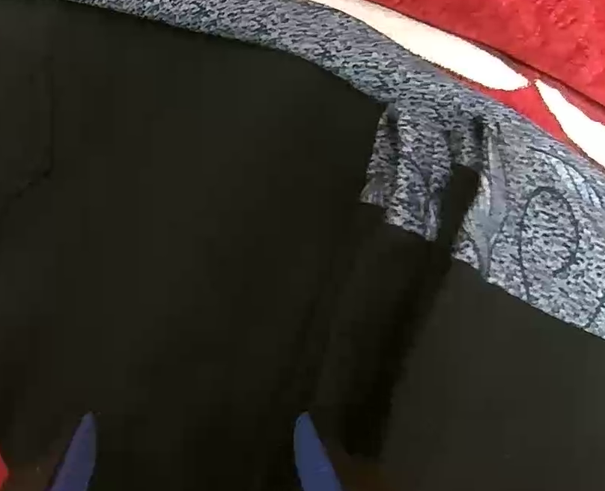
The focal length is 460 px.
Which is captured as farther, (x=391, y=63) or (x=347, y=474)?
(x=391, y=63)

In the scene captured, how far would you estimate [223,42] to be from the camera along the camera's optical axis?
182 millimetres

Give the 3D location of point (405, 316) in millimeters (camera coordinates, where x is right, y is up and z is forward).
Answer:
(38, -24, 163)

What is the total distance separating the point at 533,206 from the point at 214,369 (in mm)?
143

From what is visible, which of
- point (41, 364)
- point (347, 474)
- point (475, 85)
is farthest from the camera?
point (475, 85)

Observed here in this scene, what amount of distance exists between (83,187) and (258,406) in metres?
0.103

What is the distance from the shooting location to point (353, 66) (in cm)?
18.5

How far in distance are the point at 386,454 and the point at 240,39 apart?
0.171 metres

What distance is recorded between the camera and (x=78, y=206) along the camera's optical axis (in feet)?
0.513

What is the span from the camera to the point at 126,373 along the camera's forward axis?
150mm

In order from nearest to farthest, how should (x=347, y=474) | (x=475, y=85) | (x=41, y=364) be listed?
(x=347, y=474), (x=41, y=364), (x=475, y=85)

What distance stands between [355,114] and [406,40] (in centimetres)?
8.8

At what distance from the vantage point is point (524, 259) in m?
0.172

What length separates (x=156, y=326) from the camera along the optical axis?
154mm

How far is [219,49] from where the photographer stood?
180mm

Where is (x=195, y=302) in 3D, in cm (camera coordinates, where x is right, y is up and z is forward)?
(-3.7, -2.0, 15.7)

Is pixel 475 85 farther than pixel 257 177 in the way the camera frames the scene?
Yes

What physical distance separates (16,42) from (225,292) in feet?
0.458

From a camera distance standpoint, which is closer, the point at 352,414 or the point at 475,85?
the point at 352,414

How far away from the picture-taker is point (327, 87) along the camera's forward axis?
0.604 ft

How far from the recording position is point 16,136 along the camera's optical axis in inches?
6.07

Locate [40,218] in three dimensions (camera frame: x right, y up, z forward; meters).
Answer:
(-0.097, 0.012, 0.153)

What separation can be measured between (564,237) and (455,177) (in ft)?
0.182
